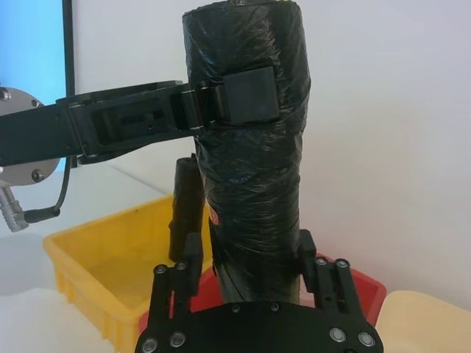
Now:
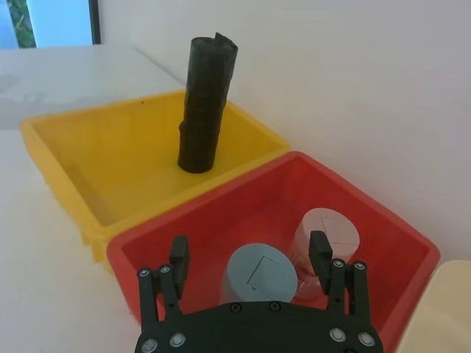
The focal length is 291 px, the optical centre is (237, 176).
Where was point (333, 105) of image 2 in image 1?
hidden
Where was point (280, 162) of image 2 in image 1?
hidden
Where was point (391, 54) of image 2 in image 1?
[317, 155]
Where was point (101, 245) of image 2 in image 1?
[131, 325]
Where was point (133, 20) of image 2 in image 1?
hidden
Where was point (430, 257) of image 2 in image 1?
[379, 293]
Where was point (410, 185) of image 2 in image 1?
[355, 244]
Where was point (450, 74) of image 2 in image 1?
[356, 164]
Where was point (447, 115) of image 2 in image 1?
[363, 190]
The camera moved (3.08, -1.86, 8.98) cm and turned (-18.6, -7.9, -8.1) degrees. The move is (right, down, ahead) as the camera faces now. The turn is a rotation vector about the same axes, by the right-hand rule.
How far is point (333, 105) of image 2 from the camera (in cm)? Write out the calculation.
Same point in image 1: hidden, so can't triangulate
Estimated depth ≈ 36.4 cm
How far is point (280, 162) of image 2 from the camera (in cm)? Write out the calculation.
Same point in image 1: hidden, so can't triangulate
Estimated depth ≈ 31.6 cm
